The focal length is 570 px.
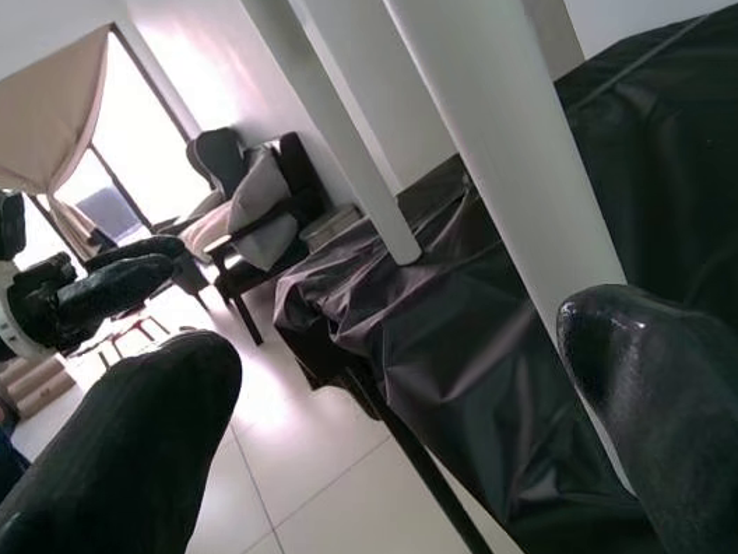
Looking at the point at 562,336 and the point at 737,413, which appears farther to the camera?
the point at 562,336

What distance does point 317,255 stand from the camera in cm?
58.4

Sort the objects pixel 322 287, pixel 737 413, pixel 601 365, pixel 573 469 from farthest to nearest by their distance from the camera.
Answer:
pixel 322 287
pixel 573 469
pixel 601 365
pixel 737 413

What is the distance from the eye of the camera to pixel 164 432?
0.237ft

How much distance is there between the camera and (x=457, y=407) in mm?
327

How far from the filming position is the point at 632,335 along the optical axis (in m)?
0.08

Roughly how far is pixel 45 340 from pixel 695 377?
389 mm

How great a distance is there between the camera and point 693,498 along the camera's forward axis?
0.07 metres

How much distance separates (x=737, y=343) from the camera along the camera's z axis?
0.235 ft

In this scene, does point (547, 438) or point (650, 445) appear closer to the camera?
point (650, 445)

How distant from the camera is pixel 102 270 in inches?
13.84

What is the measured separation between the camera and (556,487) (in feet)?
0.85

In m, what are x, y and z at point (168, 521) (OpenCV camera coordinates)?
(-0.025, 0.031, 0.071)

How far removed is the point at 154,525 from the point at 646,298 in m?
0.07

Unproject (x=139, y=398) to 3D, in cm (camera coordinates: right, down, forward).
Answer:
(-3.0, 1.6, 7.2)

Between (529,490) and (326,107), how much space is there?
30.8 cm

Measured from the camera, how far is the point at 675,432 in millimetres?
72

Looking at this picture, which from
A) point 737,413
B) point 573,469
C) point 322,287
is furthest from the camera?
point 322,287

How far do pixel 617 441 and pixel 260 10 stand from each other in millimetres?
414

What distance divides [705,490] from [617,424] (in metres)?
0.02

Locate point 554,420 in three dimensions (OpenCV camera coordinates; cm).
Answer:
(9.3, 7.2, 28.9)

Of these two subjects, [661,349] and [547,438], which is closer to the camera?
[661,349]
